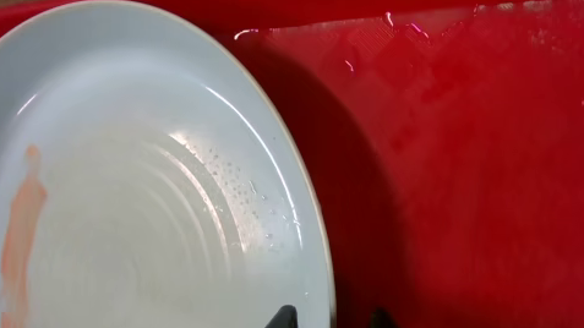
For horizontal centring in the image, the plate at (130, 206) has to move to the right.
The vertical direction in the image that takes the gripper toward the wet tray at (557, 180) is up.
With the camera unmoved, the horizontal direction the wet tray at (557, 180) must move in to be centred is left.
